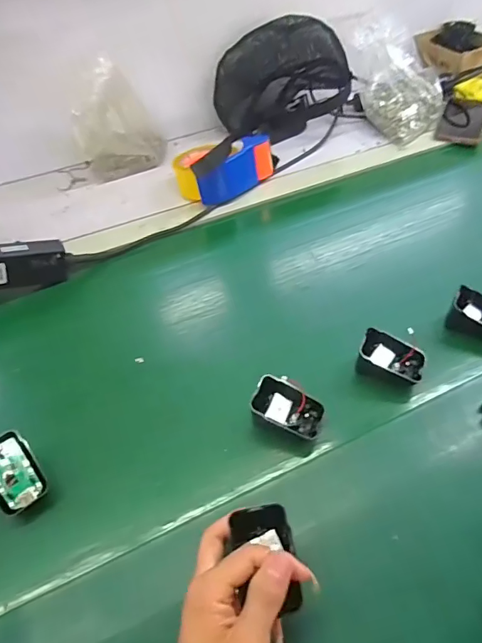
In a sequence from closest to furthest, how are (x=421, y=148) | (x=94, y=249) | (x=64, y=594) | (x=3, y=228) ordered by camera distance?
1. (x=64, y=594)
2. (x=94, y=249)
3. (x=3, y=228)
4. (x=421, y=148)

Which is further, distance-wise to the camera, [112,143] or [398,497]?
[112,143]

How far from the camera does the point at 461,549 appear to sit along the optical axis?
14.72 inches

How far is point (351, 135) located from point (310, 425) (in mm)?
612

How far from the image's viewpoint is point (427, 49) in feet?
3.01

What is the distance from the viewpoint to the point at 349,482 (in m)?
0.41

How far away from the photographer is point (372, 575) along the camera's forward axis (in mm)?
382

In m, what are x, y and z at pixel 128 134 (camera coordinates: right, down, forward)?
(-0.184, -0.308, 0.741)

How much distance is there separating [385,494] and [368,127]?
69.0 cm

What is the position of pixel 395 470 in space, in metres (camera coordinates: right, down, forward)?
(0.141, 0.136, 0.411)

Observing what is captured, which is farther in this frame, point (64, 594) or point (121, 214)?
point (121, 214)

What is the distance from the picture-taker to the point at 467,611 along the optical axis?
354mm

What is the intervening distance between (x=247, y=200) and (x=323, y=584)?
0.56m

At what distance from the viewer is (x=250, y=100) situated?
0.86 meters

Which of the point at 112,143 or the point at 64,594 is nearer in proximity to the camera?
the point at 64,594

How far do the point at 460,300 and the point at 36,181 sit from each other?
718mm

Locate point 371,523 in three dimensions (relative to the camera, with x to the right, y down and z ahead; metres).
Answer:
(0.116, 0.178, 0.398)

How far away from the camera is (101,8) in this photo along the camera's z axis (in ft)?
3.01

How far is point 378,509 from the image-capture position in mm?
402

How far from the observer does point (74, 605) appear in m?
0.35

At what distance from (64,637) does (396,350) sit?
1.275 feet

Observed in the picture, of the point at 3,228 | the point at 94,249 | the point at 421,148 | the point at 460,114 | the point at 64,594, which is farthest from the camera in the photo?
the point at 460,114
